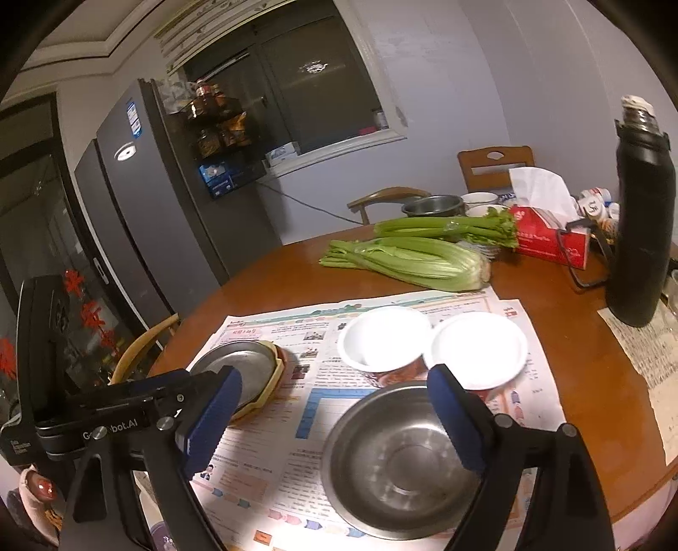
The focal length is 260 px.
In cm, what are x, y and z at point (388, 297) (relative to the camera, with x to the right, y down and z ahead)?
(8.9, 0.3, 43.7)

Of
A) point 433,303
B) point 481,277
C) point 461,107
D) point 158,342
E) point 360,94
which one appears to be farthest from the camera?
point 158,342

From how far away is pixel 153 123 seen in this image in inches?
27.53

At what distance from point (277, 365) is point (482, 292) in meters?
0.322

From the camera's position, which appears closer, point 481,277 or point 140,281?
point 481,277

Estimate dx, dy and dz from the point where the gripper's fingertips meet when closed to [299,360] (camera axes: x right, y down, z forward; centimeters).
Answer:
(-5.5, 5.8, 24.1)

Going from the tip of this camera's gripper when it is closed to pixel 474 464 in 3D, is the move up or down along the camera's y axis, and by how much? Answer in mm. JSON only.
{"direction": "down", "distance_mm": 21}

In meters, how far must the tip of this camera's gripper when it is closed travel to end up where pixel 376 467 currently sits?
0.147

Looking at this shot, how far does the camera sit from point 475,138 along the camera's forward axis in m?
1.088

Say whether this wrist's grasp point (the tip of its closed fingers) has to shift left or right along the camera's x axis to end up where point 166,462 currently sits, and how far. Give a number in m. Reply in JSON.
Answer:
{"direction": "left", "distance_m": 0.052}

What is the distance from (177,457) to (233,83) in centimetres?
186.9

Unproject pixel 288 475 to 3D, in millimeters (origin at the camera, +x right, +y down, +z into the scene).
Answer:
(-49, 185, 218)

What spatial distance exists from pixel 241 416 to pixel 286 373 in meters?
0.101

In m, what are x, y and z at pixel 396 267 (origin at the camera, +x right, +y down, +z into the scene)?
(0.105, -0.051, 0.446)

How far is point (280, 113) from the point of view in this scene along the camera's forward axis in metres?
1.266

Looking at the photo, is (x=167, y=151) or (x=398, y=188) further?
(x=398, y=188)

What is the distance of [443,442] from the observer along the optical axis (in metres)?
0.202

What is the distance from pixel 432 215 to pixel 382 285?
0.225 meters

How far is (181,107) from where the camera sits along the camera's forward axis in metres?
0.800

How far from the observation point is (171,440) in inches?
2.50

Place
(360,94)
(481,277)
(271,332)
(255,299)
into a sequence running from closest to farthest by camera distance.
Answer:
1. (481,277)
2. (271,332)
3. (255,299)
4. (360,94)

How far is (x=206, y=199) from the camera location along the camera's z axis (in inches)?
40.56

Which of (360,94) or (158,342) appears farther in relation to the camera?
(158,342)

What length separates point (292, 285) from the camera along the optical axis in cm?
61.1

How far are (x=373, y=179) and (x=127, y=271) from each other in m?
1.566

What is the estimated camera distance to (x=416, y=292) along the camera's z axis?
42.4cm

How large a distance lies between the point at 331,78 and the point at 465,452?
1.654m
